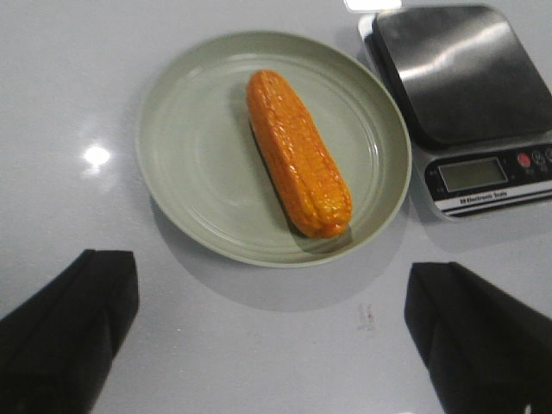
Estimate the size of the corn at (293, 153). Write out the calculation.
Physical size ≈ 13.0 cm
Opposite edges: (253, 73), (334, 235)
Size in pixels = √((334 − 253)² + (235 − 73)²) = 181 px
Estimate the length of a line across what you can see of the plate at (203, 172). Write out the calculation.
Physical size ≈ 19.0 cm
Opposite edges: (139, 127), (409, 172)
Size in pixels = √((409 − 139)² + (172 − 127)²) = 274 px
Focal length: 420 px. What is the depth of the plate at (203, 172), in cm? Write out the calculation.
Distance = focal length × physical size ÷ size in pixels = 420 × 19.0 ÷ 274 = 29.1 cm
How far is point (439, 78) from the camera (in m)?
0.34
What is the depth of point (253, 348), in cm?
26.5
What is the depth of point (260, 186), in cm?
30.2
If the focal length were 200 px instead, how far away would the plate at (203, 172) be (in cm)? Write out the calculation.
Distance = focal length × physical size ÷ size in pixels = 200 × 19.0 ÷ 274 = 13.9 cm
